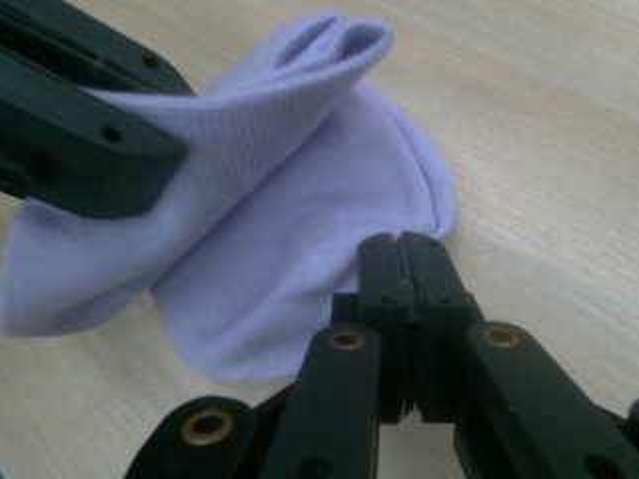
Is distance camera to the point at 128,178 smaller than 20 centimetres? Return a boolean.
True
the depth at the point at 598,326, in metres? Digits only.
0.099
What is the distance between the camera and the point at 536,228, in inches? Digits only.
4.3
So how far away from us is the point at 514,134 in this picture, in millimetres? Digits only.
117
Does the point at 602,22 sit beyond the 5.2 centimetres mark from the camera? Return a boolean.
True
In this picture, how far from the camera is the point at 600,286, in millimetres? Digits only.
101
